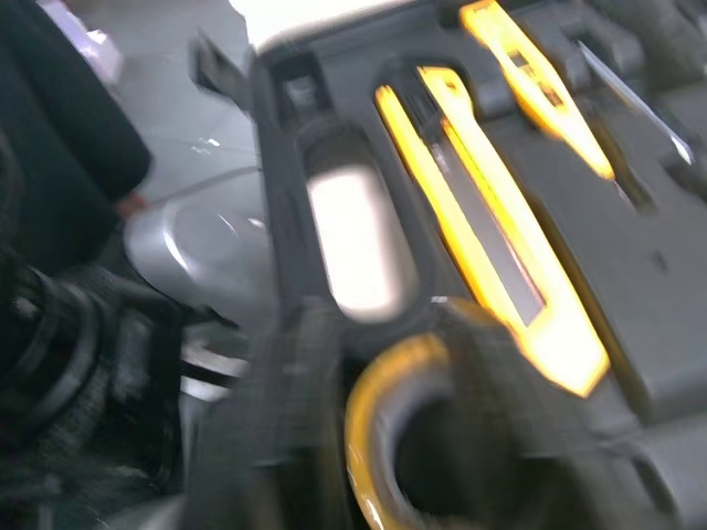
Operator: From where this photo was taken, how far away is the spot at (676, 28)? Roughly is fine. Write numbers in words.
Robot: One hundred fifty-nine millimetres
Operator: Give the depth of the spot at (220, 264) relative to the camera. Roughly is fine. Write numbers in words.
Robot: Three hundred sixty-three millimetres
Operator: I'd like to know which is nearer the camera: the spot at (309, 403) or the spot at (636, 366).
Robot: The spot at (309, 403)
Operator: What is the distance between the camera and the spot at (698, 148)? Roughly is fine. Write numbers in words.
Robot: One hundred thirty-six millimetres
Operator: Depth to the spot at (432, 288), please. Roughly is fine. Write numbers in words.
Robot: One hundred twenty-nine millimetres
